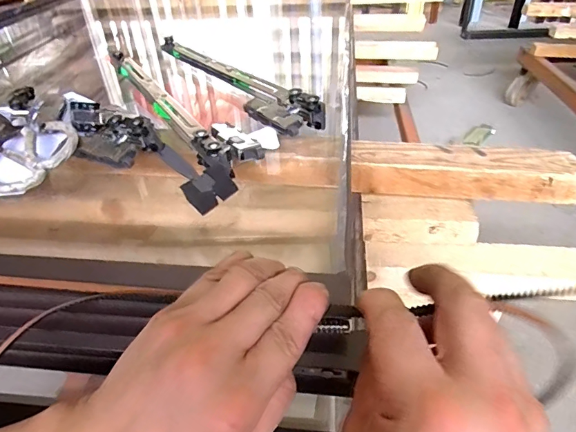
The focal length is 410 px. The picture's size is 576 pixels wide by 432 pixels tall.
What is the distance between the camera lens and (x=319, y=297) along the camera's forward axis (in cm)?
22.1

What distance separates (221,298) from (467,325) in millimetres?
116

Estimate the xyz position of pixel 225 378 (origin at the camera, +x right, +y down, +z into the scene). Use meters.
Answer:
(-0.027, 0.070, 0.177)

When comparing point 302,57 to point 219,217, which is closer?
point 219,217

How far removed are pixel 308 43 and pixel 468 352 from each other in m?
2.783

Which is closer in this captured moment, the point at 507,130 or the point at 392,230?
the point at 392,230

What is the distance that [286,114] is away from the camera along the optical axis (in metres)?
0.441

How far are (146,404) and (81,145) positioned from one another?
302 millimetres

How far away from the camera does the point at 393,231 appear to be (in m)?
0.484

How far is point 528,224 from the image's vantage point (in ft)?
3.913

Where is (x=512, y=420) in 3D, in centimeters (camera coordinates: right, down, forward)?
(8.5, 7.7, 15.6)

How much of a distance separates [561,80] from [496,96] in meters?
0.395

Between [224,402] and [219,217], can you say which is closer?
[224,402]

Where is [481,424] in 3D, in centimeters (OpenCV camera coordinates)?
(7.1, 7.7, 15.2)

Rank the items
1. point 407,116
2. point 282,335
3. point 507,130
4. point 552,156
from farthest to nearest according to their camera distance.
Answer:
point 507,130 > point 407,116 > point 552,156 > point 282,335

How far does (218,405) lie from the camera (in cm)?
17.1

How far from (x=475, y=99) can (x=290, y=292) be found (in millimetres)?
1875

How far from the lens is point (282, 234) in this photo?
0.513 m

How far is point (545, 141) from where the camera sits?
4.831 ft

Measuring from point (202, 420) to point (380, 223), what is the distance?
1.144 ft

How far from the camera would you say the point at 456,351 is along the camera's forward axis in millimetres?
177

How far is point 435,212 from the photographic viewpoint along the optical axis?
48.4 centimetres

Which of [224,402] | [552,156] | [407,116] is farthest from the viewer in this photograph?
[407,116]
